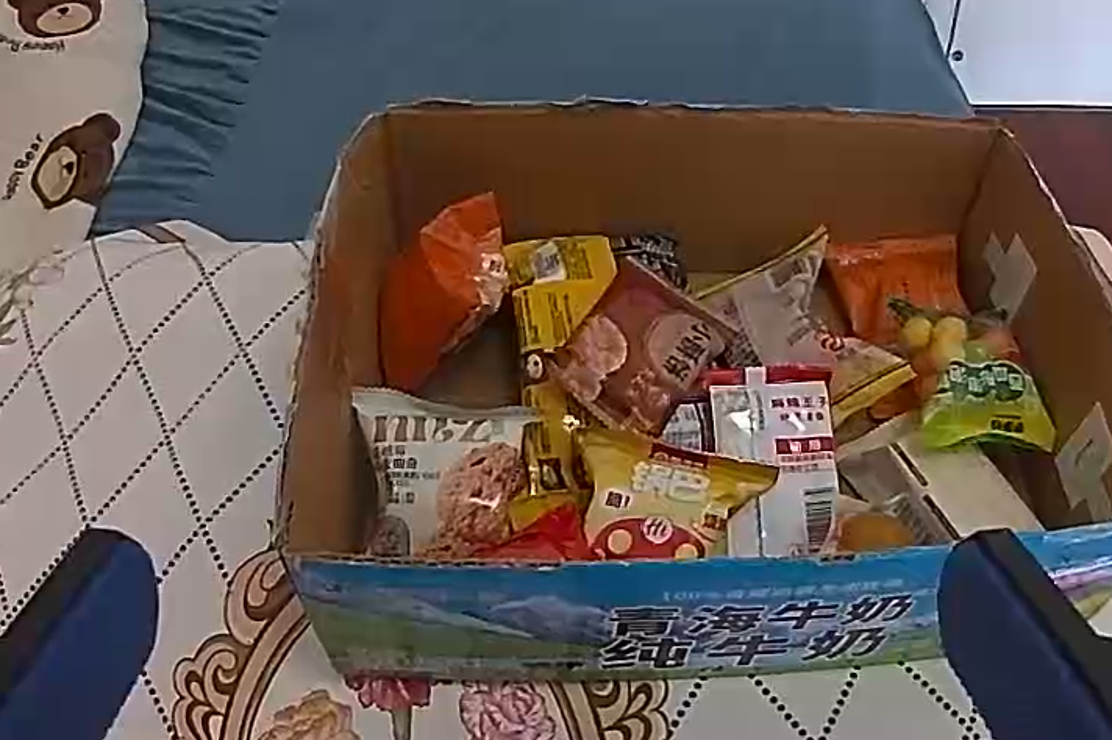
<question>Where would you grab the cardboard box at column 739, row 185, its left or right side, to pull it in toward the middle of the image?</question>
<answer>left</answer>
<question>If the camera pans steadily, which direction, left or right, makes the bear-print pillow at column 2, row 185 drop out of view soonest?</question>
<answer>right</answer>
<question>Would you need to subtract from the cardboard box at column 739, row 185's x-coordinate to reach the centre's x?</question>
<answer>yes</answer>
